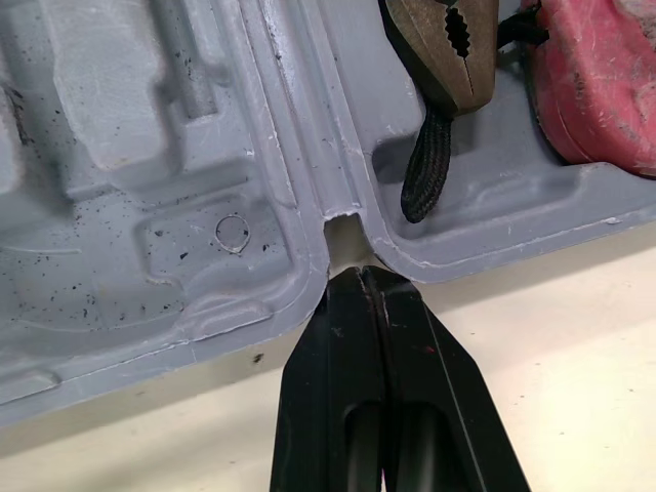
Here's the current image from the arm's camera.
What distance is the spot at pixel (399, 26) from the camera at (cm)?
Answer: 8.3
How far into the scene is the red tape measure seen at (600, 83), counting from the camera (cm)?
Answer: 8.8
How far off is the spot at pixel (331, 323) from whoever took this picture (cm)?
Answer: 7.2
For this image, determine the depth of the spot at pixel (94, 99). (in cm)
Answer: 8.4
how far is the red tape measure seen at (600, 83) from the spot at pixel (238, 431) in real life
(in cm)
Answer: 11.9
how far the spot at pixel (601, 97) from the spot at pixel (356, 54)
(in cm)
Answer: 5.5
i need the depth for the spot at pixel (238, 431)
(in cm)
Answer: 10.3
